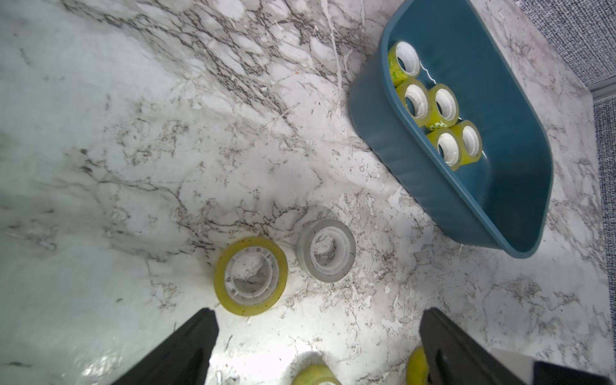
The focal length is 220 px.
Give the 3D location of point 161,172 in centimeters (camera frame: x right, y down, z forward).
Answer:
(-10.0, -1.4, 14.0)

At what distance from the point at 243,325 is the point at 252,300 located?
0.023m

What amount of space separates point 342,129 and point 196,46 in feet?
0.427

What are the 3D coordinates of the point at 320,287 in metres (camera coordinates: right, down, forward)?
(0.005, 0.071, 0.179)

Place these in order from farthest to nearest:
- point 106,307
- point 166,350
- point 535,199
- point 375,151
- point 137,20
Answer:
point 535,199, point 375,151, point 137,20, point 106,307, point 166,350

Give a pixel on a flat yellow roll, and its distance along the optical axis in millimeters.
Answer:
(250, 276), 157 millimeters

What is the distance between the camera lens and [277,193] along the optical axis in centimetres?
17.2

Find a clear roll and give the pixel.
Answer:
(326, 250)

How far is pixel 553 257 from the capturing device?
14.05 inches

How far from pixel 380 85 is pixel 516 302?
13.57 inches

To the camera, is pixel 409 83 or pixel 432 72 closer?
pixel 409 83

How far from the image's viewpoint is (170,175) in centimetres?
14.2

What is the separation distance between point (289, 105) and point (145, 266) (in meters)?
0.149

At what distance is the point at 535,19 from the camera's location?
44.8cm

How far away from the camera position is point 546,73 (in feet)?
1.411

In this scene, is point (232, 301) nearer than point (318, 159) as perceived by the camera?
Yes

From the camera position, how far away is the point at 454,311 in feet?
0.794

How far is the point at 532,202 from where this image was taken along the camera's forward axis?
0.237 m

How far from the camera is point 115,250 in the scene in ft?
0.414
